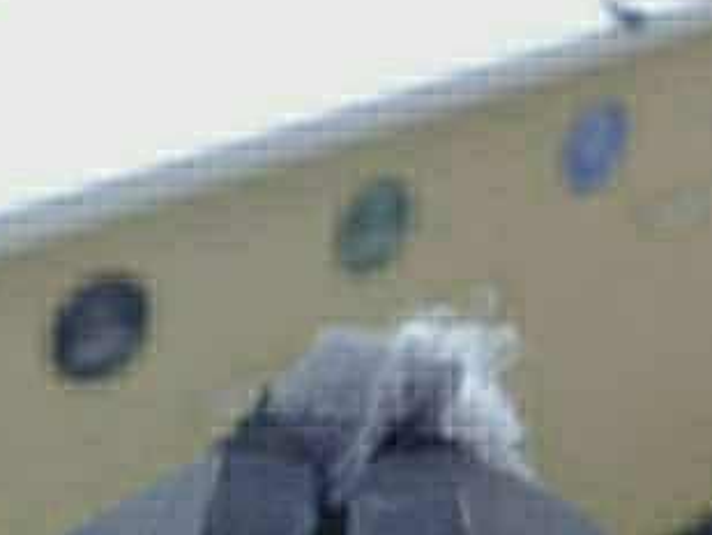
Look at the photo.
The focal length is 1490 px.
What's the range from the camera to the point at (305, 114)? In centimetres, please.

about 114.9 cm

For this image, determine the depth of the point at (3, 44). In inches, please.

about 48.2 in

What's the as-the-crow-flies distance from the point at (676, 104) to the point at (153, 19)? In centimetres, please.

about 57.1 cm

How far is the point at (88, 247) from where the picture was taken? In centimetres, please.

about 107.3 cm

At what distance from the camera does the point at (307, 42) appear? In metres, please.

about 1.254 m

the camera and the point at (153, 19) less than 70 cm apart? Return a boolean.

false

